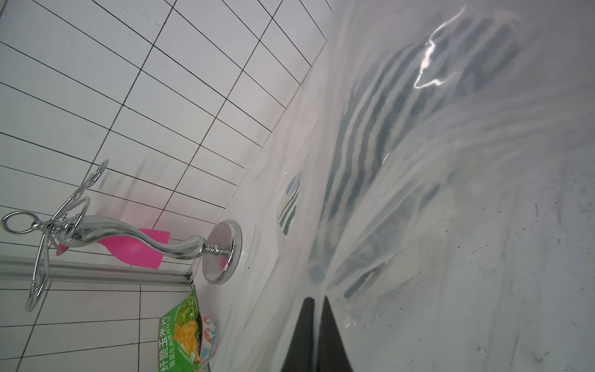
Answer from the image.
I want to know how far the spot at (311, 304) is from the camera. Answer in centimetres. 8.0 centimetres
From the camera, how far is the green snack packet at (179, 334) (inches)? 15.7 inches
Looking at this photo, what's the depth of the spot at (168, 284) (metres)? 0.633 metres
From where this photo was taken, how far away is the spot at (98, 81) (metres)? 0.400 metres
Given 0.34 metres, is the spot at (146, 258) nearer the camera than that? nope
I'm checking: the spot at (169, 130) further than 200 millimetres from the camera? yep
